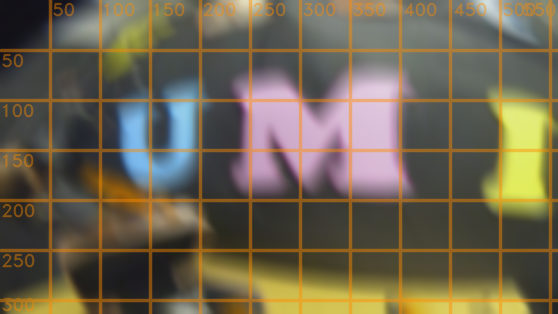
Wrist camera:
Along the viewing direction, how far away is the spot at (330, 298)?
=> About 44.7 cm.
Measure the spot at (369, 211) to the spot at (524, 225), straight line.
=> 40.5 cm
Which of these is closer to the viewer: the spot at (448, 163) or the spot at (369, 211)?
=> The spot at (448, 163), it seems.
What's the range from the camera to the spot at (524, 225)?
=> Somewhere near 31.3 cm.
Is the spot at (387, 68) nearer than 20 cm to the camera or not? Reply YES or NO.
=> NO
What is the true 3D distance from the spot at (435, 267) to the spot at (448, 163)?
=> Just about 28.3 cm.
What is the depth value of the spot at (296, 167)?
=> Its depth is about 50.8 cm.
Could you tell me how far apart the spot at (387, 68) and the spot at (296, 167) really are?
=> That's roughly 31.5 cm.
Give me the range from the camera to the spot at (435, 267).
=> I'd say 41.6 cm.
